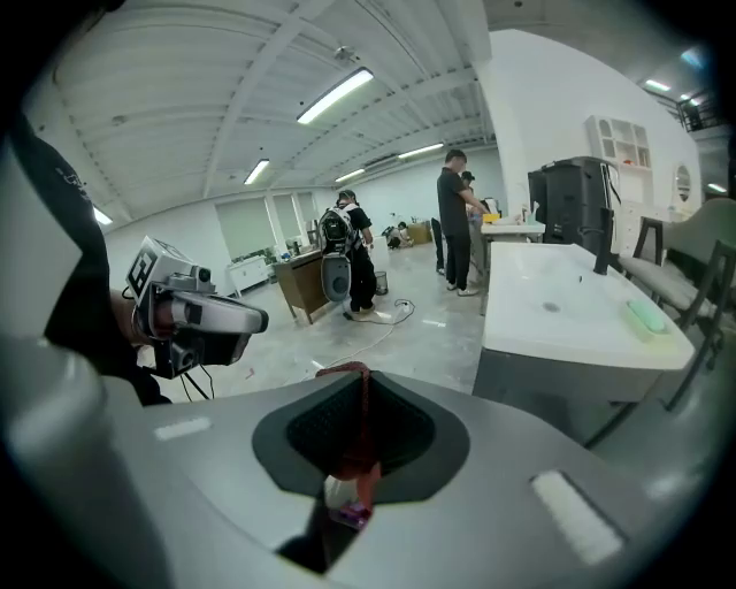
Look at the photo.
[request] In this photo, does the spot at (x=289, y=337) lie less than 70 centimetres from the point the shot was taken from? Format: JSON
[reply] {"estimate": false}
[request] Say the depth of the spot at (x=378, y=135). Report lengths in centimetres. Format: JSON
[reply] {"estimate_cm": 309.7}
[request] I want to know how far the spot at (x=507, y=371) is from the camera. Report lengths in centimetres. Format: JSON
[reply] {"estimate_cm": 22.3}
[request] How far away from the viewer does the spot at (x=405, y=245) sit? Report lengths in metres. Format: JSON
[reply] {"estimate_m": 5.137}
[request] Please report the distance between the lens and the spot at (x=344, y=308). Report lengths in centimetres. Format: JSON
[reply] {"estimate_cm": 213.6}
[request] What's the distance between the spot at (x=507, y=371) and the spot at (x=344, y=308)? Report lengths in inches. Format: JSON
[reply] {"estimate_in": 78.3}
